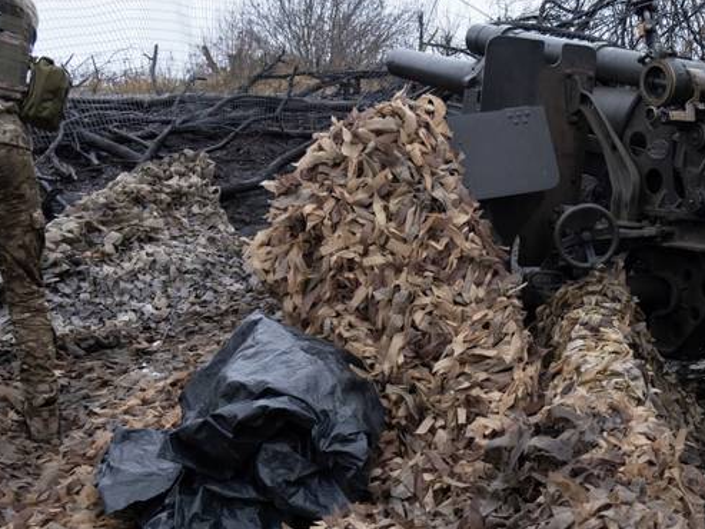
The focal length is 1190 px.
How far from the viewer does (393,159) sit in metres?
5.12

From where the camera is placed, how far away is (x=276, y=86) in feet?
41.5

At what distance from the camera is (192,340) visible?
6.93m

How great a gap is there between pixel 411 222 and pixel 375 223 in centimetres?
15

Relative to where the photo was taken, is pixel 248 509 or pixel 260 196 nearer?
pixel 248 509

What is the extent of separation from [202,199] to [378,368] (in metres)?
4.85

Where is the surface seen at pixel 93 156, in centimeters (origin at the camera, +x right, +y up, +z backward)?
(-205, 86, -995)

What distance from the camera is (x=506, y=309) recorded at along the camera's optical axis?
461 cm

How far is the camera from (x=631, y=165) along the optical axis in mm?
5600

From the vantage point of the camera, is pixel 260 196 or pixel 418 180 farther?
pixel 260 196

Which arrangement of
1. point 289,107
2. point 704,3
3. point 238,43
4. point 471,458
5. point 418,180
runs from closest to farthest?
1. point 471,458
2. point 418,180
3. point 704,3
4. point 289,107
5. point 238,43

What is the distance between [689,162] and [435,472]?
99.8 inches

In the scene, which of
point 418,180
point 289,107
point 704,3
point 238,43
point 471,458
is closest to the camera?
point 471,458

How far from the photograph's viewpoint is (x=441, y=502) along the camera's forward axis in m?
3.43

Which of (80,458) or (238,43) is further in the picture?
(238,43)

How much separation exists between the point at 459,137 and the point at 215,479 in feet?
7.35

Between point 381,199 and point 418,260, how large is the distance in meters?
0.37

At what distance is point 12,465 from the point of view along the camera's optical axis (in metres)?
5.20

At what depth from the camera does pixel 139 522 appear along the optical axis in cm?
430

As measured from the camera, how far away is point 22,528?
4.42m

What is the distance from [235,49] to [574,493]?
1139 centimetres

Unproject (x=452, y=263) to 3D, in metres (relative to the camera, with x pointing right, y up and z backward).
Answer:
(0.41, 0.00, -4.80)

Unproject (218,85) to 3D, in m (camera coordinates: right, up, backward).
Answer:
(-1.32, 1.79, -12.25)
